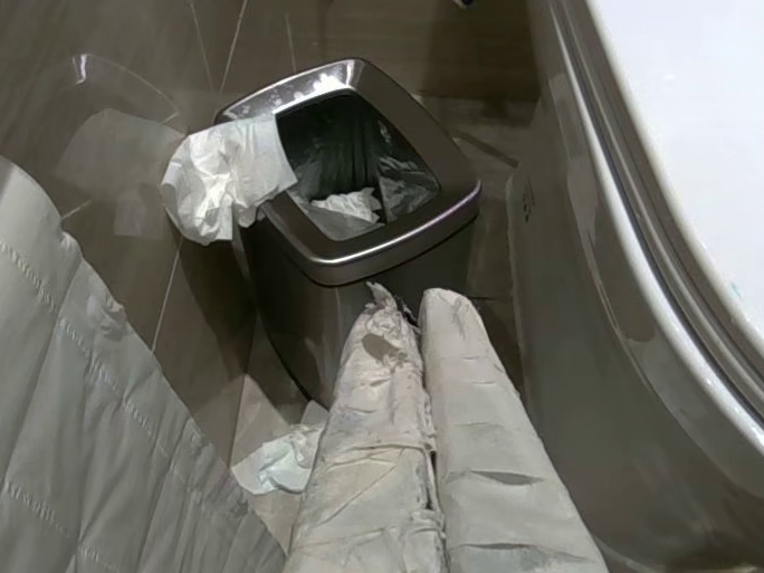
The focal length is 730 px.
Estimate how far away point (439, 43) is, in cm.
100.8
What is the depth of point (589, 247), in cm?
45.1
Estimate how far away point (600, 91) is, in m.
0.441
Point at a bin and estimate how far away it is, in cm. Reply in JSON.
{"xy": [361, 135], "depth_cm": 70.5}
